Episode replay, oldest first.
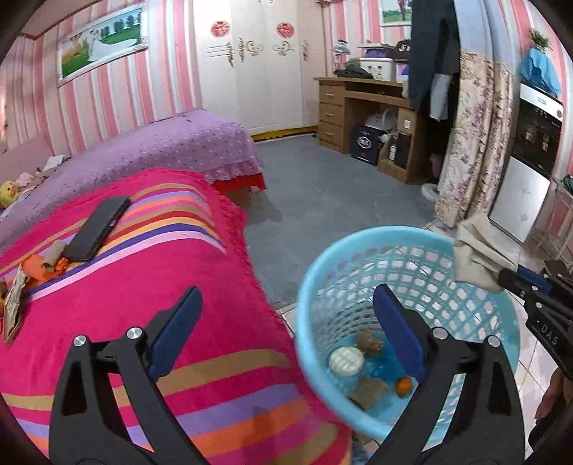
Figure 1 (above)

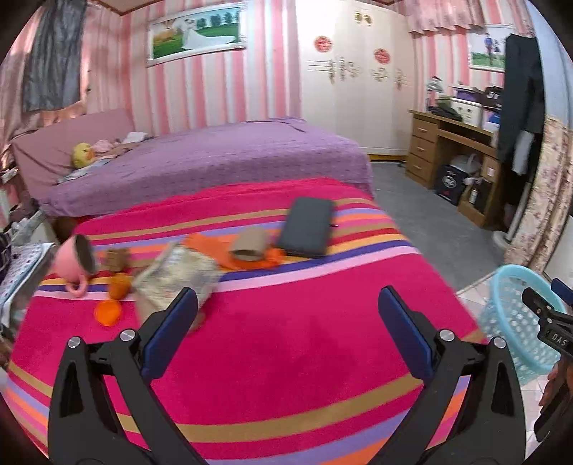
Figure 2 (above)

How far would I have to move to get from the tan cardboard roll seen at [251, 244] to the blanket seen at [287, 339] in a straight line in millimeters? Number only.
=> 146
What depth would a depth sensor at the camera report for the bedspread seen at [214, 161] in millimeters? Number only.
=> 963
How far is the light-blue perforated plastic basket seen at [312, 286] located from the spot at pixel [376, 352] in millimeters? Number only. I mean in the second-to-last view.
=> 213
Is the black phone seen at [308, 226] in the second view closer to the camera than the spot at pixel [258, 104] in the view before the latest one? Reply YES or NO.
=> YES
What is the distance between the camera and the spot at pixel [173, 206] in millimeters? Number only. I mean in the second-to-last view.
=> 313
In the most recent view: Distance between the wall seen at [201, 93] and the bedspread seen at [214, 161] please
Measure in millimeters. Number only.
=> 2080
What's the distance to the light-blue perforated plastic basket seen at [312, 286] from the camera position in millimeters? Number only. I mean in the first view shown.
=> 195
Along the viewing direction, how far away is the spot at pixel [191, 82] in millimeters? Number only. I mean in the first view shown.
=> 2163
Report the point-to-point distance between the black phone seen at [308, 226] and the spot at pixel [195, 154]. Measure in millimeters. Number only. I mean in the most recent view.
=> 948
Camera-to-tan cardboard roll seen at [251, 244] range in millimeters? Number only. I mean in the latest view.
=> 306
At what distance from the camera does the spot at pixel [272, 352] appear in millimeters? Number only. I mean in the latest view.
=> 191
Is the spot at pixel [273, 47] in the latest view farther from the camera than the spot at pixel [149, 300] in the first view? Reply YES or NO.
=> YES
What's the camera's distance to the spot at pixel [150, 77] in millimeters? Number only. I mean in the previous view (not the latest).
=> 1843
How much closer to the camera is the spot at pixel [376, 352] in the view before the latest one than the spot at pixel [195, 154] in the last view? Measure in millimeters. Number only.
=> 757
